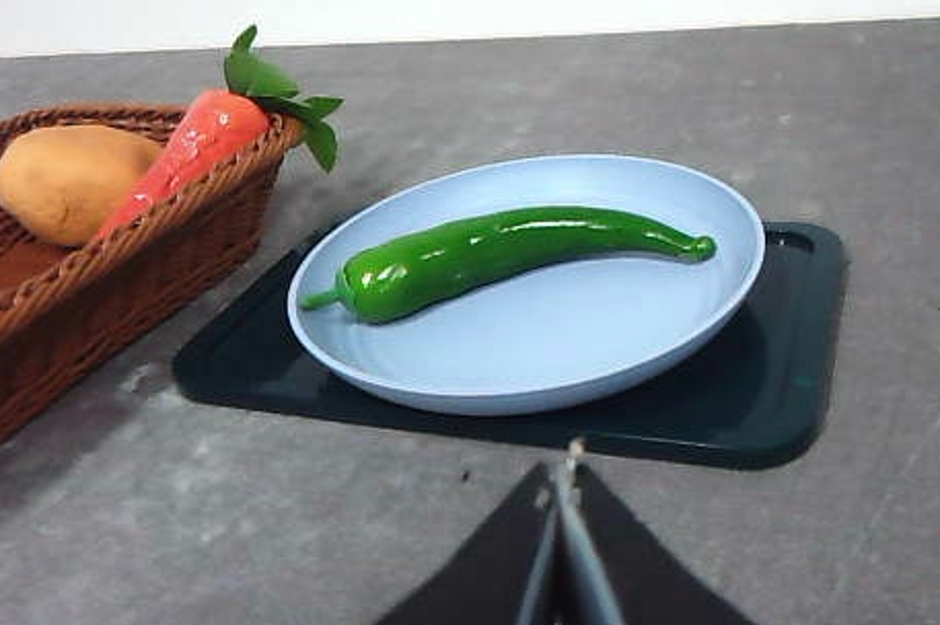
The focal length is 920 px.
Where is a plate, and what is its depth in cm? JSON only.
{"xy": [572, 332], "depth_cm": 38.0}
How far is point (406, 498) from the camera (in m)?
0.318
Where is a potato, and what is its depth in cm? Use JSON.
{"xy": [60, 177], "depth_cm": 44.3}
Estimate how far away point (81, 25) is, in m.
0.858
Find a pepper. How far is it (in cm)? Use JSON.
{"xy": [389, 280], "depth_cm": 38.6}
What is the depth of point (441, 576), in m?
0.094
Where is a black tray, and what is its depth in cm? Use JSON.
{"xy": [741, 403], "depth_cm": 32.8}
